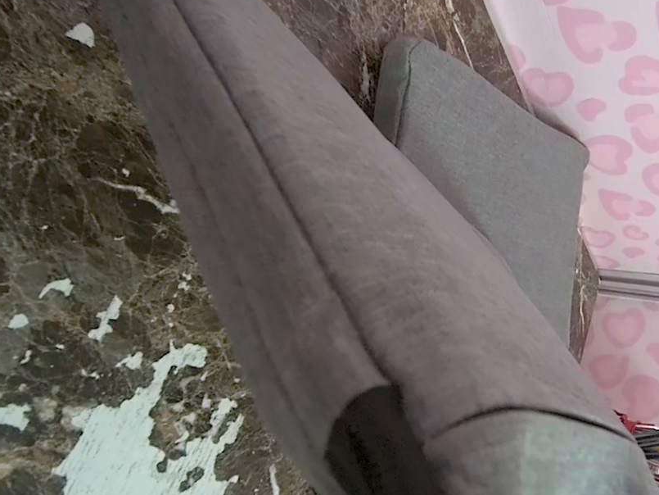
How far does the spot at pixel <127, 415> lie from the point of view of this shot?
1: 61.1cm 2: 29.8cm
2
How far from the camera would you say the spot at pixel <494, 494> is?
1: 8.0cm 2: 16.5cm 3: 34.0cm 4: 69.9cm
1
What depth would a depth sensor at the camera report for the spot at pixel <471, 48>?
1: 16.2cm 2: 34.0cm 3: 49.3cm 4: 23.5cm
3
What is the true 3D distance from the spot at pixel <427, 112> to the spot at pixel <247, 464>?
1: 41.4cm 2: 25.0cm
2
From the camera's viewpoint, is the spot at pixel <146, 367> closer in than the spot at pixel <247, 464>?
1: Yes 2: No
1
